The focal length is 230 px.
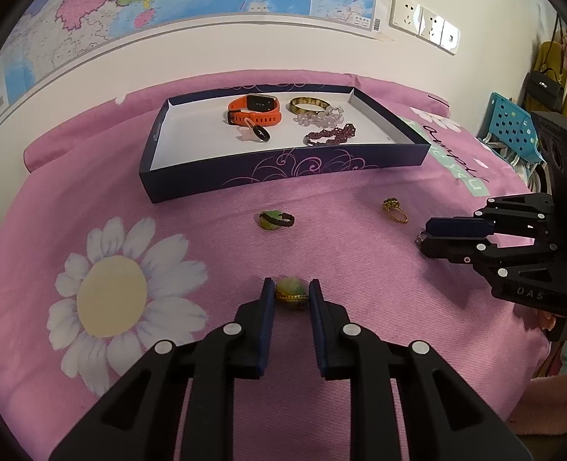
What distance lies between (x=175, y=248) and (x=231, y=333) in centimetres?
8.7

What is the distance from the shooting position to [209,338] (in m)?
0.072

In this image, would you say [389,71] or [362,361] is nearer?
[362,361]

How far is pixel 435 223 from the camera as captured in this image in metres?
0.154

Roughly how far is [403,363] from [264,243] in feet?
0.361

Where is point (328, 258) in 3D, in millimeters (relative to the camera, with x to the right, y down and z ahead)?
(29, 18, 144)

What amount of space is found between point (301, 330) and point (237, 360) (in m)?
0.054

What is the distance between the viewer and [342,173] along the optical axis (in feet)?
0.670

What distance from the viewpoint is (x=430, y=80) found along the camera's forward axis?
398 millimetres

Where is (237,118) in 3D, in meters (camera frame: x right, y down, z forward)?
(-0.055, -0.130, 0.239)

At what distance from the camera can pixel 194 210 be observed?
16.3 centimetres

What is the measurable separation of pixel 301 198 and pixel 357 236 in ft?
0.176

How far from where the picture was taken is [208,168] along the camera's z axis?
0.159 meters

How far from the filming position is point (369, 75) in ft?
1.223

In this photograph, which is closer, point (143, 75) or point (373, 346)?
point (373, 346)

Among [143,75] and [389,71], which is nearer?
[143,75]

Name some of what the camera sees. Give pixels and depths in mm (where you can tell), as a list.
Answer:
- blue perforated basket (509,128)
- orange watch band (255,111)
- dark blue jewelry box (288,163): 179 mm
- clear bead bracelet (321,117)
- green stone (276,219): 151 mm
- purple bead bracelet (330,135)

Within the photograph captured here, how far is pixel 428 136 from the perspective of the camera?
0.296 metres
